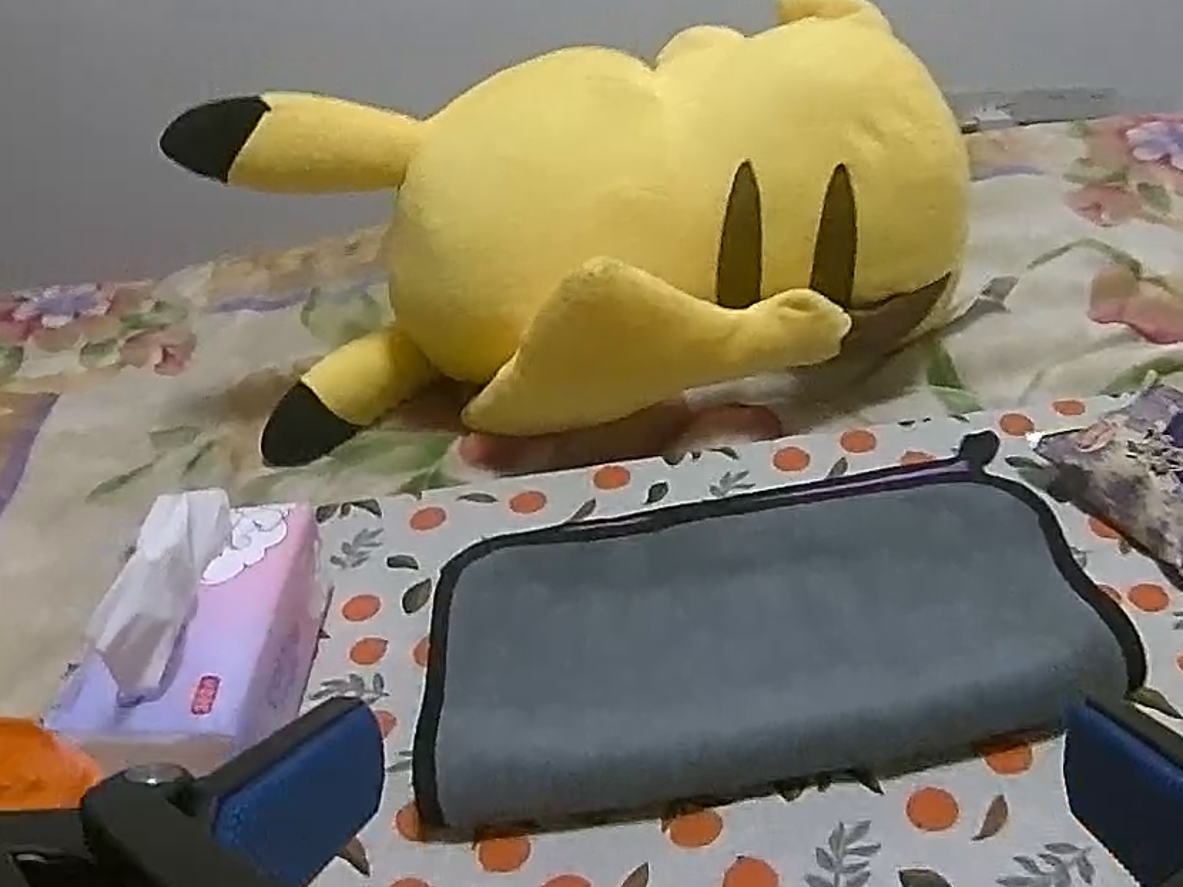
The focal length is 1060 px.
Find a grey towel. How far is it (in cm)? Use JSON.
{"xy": [751, 638], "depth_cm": 46.4}
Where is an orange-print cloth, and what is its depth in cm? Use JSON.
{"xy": [723, 880], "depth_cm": 37.5}
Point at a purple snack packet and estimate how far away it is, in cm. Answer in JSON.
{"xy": [1179, 481], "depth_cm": 51.5}
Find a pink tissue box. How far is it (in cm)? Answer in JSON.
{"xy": [195, 631], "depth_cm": 41.4}
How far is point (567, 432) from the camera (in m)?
0.67
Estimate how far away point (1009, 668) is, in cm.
42.4
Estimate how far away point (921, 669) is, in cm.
43.2
